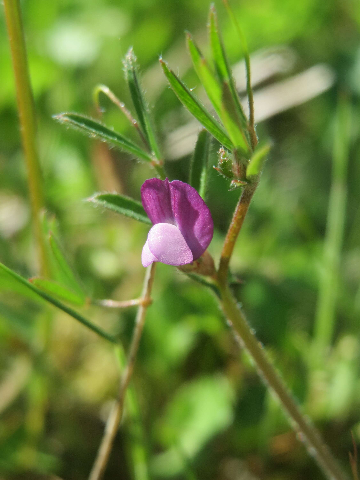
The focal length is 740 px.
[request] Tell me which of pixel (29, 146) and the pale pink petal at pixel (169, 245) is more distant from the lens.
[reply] pixel (29, 146)
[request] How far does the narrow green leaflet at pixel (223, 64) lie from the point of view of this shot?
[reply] about 8.1 centimeters
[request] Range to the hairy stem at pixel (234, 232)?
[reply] about 8.8 centimeters
